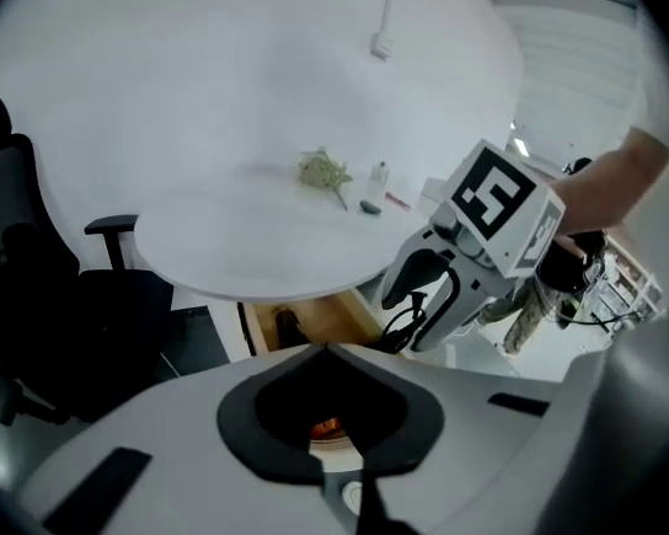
How far is the red stick near (x=397, y=201) from me, looking through this camera in centimetres?
About 54.4 cm
Judge whether the spot at (x=341, y=106) lies more than 100 cm away from the camera.
Nope
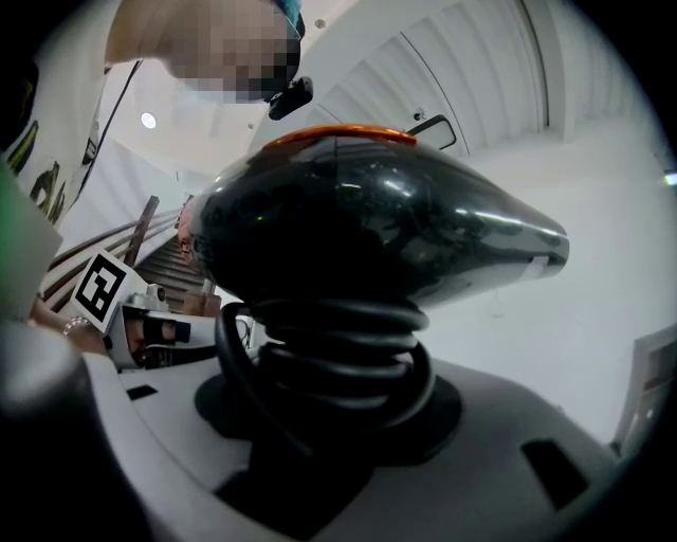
How far is the spot at (x=467, y=157) from me, looking through this camera in centimetres?
About 94.0 cm
Judge whether the spot at (x=463, y=141) lies more than 40 cm away from the camera.
Yep
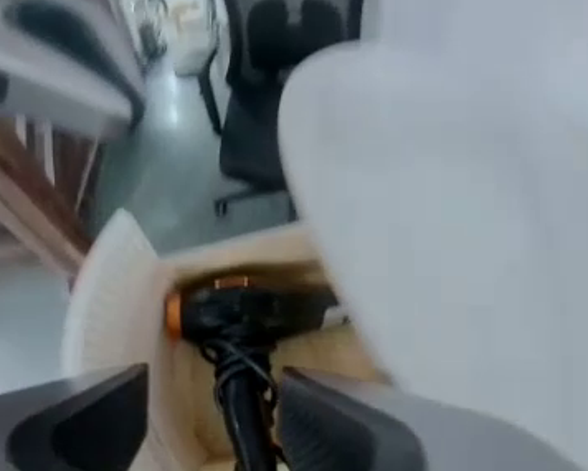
How far is the spot at (x=109, y=129) from me, looking through this camera in centimetres?
About 9.4 cm
Judge whether the spot at (x=116, y=85) lies more than 5 cm away from the camera.
Yep
